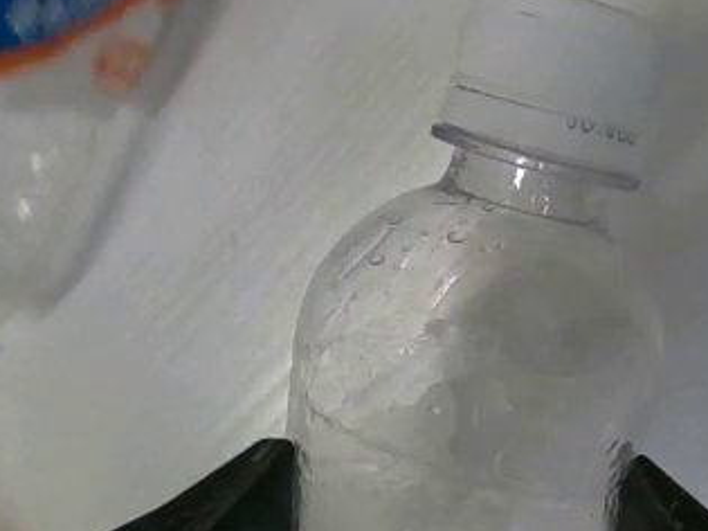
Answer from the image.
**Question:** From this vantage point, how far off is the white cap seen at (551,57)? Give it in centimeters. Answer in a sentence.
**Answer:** The camera is 11.8 centimetres from the white cap seen at (551,57).

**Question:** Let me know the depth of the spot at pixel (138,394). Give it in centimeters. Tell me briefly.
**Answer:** Roughly 25.2 centimetres.

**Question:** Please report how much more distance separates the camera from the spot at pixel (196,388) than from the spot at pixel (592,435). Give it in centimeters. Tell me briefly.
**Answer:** About 12.4 centimetres.

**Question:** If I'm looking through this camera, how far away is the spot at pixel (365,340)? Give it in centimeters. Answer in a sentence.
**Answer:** The camera is 12.5 centimetres from the spot at pixel (365,340).

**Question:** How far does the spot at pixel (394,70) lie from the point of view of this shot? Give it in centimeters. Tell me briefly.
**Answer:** About 22.0 centimetres from the camera.

